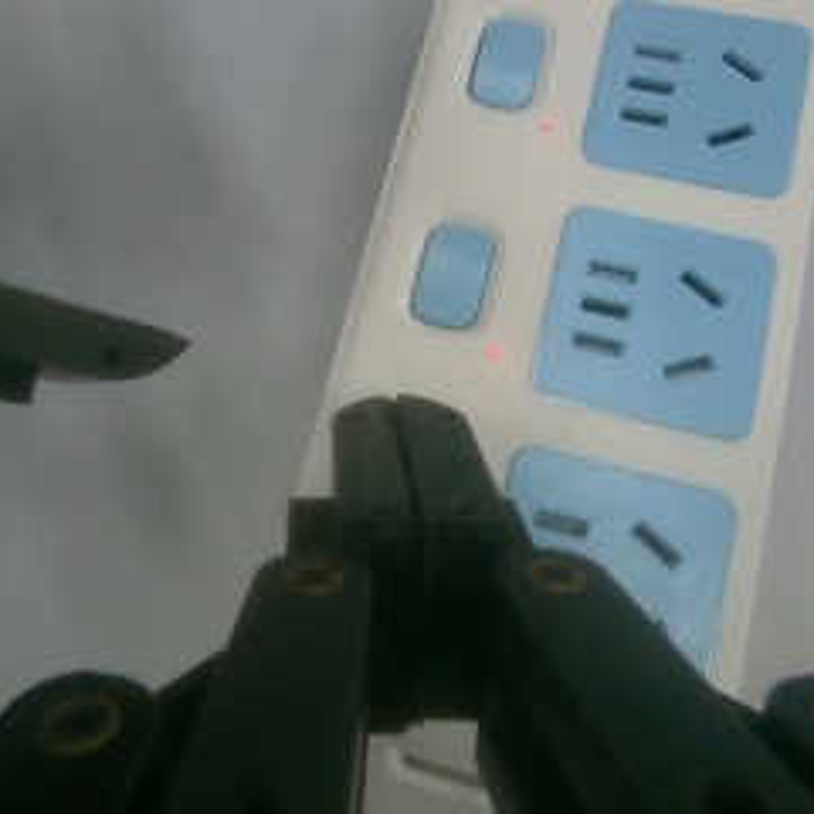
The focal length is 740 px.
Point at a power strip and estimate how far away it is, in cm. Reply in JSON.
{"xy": [581, 289], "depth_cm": 12.0}
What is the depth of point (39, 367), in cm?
10.0
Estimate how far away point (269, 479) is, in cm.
14.7
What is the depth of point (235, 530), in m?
0.14
